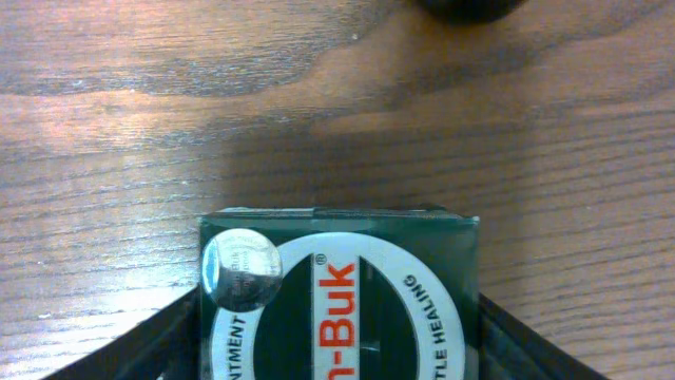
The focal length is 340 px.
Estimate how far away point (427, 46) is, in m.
0.097
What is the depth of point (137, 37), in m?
0.095
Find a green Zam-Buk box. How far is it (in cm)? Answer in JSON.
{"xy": [341, 286], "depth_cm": 7.3}
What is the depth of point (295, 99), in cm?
9.7
